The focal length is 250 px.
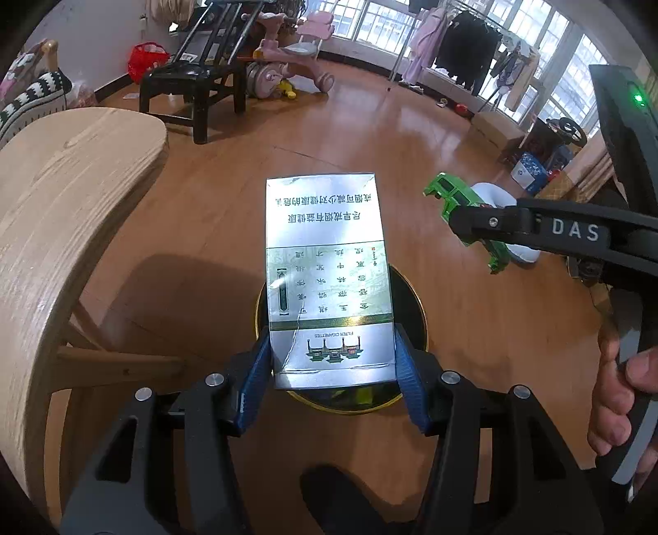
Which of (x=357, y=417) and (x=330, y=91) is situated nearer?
(x=357, y=417)

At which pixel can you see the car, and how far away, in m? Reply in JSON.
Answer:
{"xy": [448, 198], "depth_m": 0.152}

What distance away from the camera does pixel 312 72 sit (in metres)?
1.274

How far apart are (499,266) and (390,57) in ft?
10.347

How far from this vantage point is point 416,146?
1286 mm

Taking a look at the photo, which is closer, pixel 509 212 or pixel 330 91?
pixel 509 212

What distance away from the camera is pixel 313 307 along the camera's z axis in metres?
0.109

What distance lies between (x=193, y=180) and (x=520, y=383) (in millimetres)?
1311

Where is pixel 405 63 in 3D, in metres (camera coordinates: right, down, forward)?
(0.822, -2.204, 1.994)

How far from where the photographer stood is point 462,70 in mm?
1531

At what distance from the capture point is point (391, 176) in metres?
1.006

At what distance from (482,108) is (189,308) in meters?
3.286

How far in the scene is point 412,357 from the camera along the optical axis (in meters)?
0.092

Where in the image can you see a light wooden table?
(61, 214)

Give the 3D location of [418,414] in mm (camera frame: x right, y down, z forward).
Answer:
(30, 50, 71)

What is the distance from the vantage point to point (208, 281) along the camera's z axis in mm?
557

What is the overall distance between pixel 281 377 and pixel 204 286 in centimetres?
52.3

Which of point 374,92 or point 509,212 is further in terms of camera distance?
point 374,92

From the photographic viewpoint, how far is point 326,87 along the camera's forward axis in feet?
4.596
